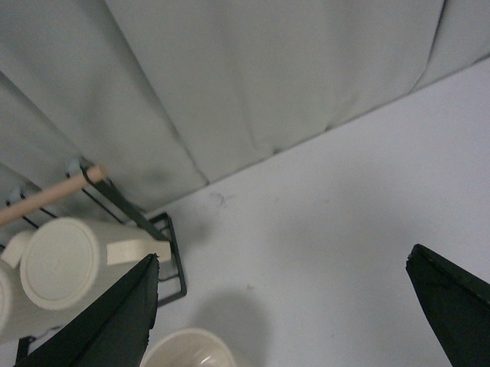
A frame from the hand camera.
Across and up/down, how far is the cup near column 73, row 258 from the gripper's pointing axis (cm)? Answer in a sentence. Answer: Shift 14.7 centimetres to the left and 10.3 centimetres down.
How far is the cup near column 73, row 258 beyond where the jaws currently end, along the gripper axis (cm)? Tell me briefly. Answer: 10.7 centimetres ahead.
